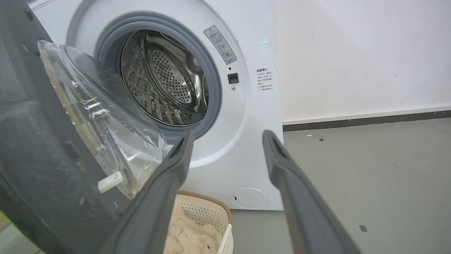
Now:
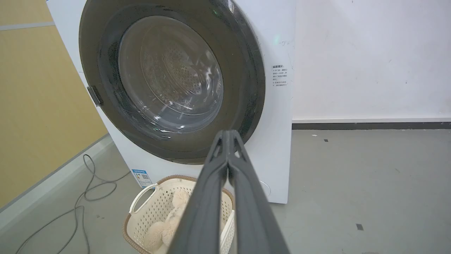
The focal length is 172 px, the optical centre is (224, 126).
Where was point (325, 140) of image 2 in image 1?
[320, 139]
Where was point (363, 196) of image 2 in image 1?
[363, 194]
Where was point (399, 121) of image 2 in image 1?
[392, 114]
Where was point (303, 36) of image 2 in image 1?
[290, 38]
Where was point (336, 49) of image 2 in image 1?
[323, 48]
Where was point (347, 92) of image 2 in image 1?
[338, 90]
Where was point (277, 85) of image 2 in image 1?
[263, 89]
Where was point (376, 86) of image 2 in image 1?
[366, 82]
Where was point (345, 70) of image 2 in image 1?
[334, 68]
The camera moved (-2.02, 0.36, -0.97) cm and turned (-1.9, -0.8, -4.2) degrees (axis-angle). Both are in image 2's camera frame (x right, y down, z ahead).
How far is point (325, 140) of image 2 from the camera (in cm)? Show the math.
In image 1: (320, 139)
Lens distortion: small
Corrected for the turn = (320, 139) rotated by (1.9, 0.8, 4.2) degrees = (322, 140)
Disparity in x = 322 - 325 = -3 px, too small to triangulate
Depth by eye ~ 89.5 cm
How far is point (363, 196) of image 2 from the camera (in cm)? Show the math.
In image 1: (363, 194)
Lens distortion: too large to triangulate
Depth by eye ~ 59.7 cm
